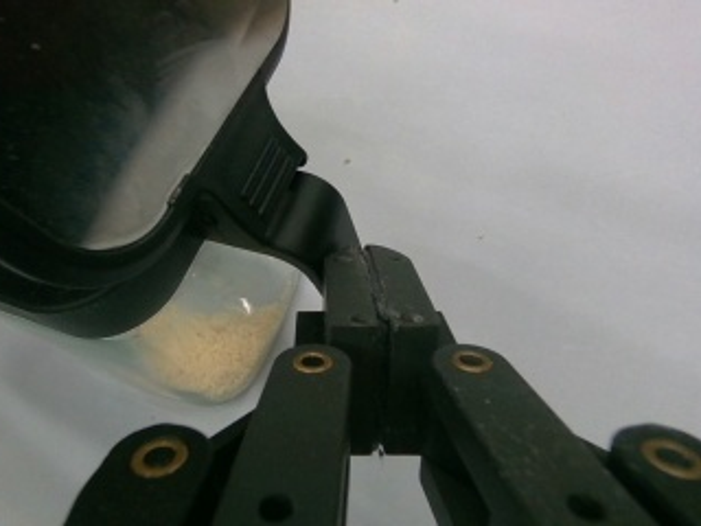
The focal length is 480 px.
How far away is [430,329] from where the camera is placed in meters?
0.076

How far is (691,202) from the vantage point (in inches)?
6.56

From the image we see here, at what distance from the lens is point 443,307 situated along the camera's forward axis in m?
0.159

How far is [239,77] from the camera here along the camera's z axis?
8.0cm

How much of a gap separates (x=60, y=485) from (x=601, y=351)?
6.82 inches

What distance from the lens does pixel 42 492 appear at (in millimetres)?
146

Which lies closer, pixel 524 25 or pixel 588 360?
pixel 588 360

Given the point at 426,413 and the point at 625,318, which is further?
the point at 625,318

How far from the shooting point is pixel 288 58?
23.4 cm

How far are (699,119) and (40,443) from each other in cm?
26.2

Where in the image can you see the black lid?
(62, 143)

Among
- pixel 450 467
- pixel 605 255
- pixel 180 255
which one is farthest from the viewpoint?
pixel 605 255

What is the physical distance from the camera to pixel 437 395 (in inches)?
2.70

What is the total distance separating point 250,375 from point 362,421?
8.7 cm

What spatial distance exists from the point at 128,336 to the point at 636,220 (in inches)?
7.17

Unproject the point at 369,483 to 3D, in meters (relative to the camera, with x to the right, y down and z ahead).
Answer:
(0.005, 0.063, 0.135)

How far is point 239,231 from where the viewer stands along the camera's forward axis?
0.315ft

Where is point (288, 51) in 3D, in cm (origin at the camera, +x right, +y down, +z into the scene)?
(-3.1, -10.6, 23.6)
